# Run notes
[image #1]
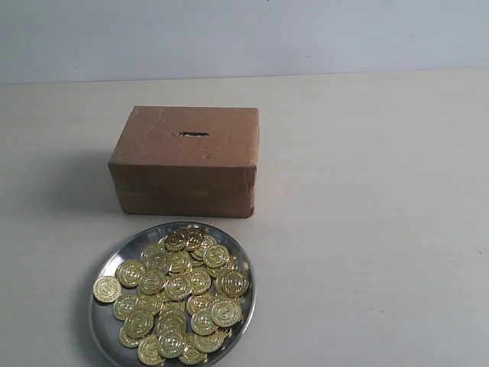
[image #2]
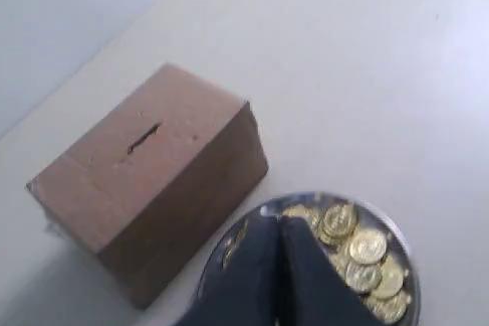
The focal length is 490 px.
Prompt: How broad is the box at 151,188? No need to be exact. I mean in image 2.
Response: roughly 8 in

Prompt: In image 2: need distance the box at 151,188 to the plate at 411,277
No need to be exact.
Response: roughly 10 in

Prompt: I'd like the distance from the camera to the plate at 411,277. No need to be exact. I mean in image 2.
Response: roughly 17 in

